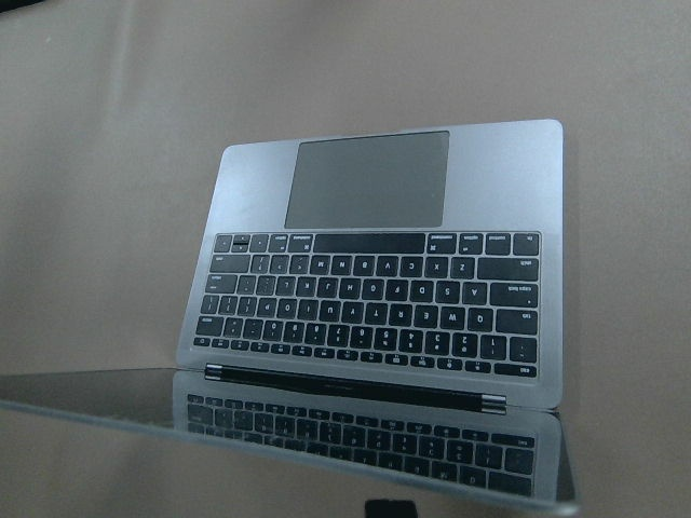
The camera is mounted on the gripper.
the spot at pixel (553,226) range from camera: 35 cm.
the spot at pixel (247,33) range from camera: 54 cm.
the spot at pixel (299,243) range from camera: 42 cm.
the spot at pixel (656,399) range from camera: 30 cm.
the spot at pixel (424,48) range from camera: 45 cm.
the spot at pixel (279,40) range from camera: 52 cm.
